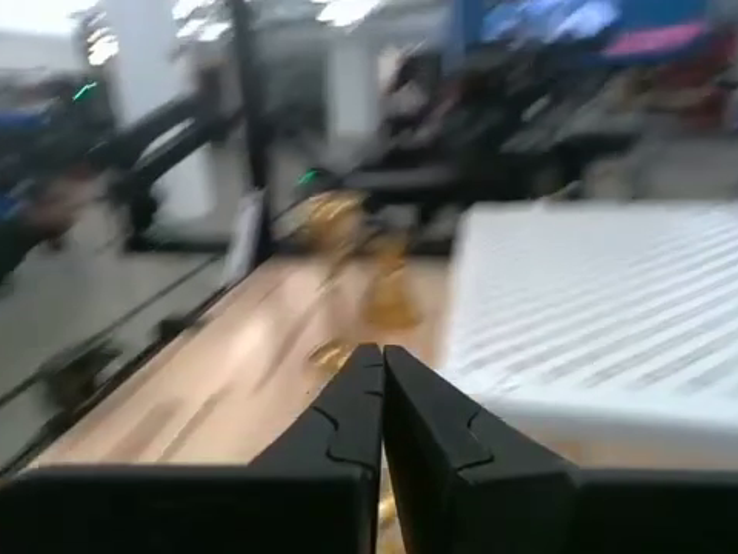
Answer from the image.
The camera is separated from the spot at pixel (612,125) by 1.084 m.
The distance between the lens and the spot at pixel (262,233) is 0.793 m.
The estimated depth of the spot at pixel (632,431) from the camera is 0.173 m.
The depth of the spot at pixel (471,362) is 0.210 m.
The distance from the camera to the spot at pixel (414,467) is 0.075 m.
The spot at pixel (566,26) lies at roughly 1.040 m from the camera.
Looking through the camera, the spot at pixel (245,433) is about 0.385 m away.
From the spot at pixel (262,233) to the spot at pixel (414,467) it is 0.747 m.
